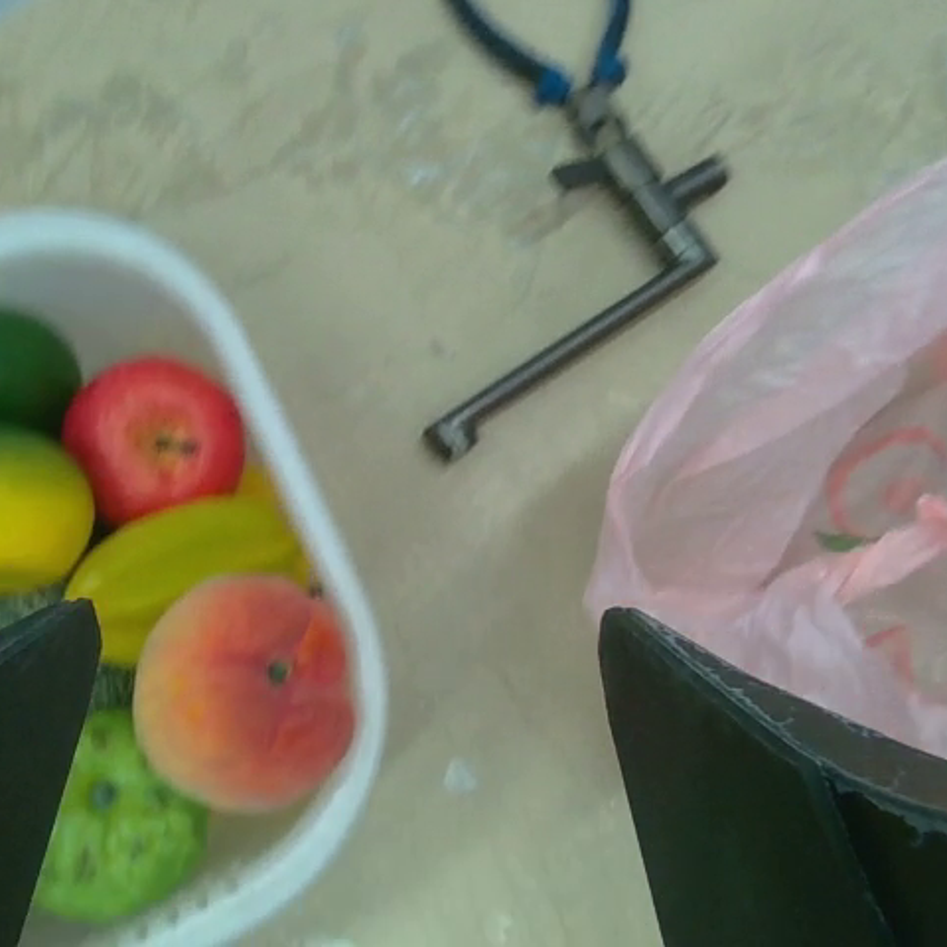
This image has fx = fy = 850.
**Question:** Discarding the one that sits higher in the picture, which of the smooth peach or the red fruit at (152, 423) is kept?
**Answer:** the smooth peach

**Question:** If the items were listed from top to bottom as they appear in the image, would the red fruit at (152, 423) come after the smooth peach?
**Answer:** no

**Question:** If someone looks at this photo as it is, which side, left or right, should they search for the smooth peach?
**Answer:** left

